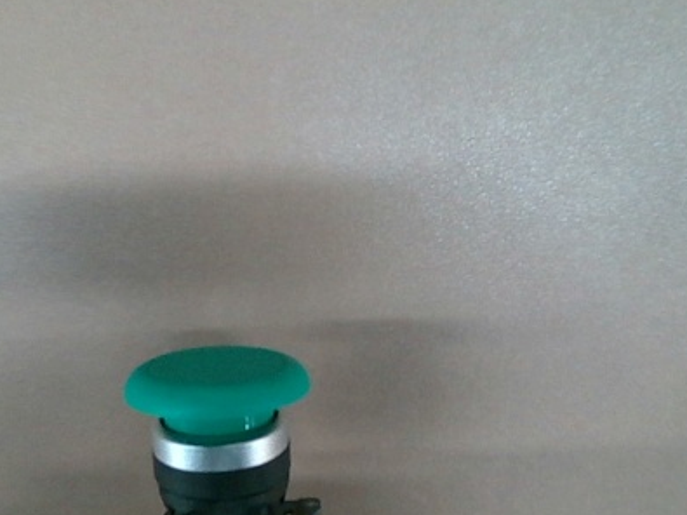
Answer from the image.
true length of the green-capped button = 38 millimetres
